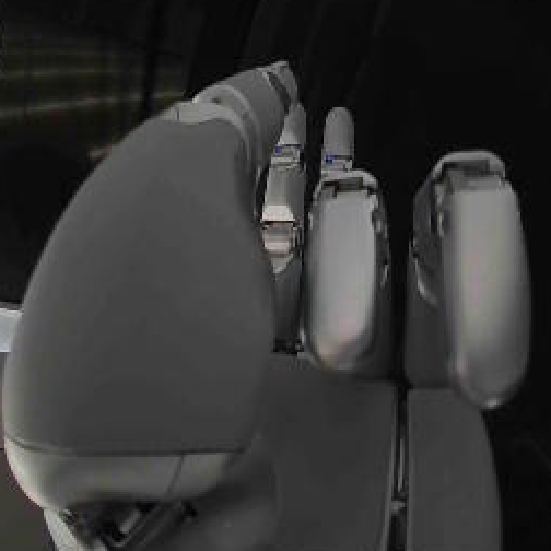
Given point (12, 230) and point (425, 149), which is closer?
point (425, 149)

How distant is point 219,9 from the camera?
83.5 cm

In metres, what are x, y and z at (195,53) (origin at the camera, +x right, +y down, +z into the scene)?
(-0.281, -0.628, 0.903)

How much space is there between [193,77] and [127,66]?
0.811 ft

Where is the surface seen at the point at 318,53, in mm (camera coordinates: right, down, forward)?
(106, -392, 584)

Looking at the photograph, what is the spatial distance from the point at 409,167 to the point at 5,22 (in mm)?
1167

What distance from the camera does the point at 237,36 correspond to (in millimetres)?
909

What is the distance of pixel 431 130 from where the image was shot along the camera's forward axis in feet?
1.33

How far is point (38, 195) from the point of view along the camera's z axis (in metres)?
0.94

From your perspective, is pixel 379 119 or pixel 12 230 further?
pixel 12 230

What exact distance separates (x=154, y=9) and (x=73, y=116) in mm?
431

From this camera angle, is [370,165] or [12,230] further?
[12,230]

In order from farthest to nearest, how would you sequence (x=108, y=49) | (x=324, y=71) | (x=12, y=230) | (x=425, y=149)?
(x=12, y=230) → (x=108, y=49) → (x=324, y=71) → (x=425, y=149)

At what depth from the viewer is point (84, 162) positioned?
95.3 centimetres

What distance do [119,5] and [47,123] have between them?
43.8 cm

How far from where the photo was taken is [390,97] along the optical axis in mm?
459

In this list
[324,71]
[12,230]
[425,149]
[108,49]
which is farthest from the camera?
[12,230]

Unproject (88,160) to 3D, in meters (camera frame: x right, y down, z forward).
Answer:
(-0.720, -0.325, 0.957)

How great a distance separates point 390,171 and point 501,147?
0.20m

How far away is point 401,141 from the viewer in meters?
0.46

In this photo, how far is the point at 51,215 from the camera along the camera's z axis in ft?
3.31

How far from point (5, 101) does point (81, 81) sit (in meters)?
0.30

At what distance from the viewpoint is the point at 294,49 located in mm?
657
